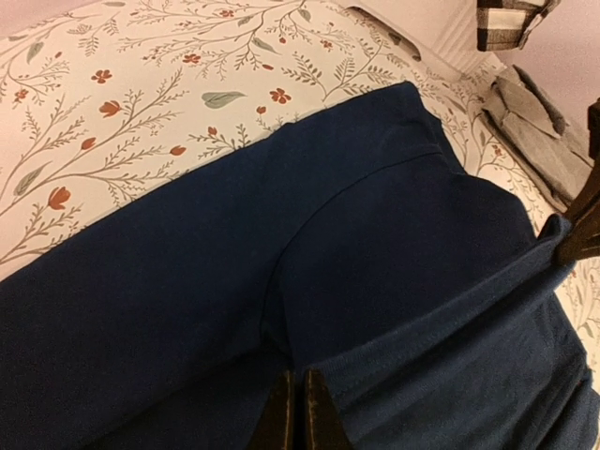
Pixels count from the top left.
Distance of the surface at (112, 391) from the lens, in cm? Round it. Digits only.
12
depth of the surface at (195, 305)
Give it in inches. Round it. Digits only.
6
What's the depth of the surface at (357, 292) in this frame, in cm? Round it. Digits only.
17
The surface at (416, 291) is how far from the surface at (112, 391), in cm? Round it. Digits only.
17
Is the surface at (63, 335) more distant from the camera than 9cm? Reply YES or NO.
YES
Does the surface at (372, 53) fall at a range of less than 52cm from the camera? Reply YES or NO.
YES
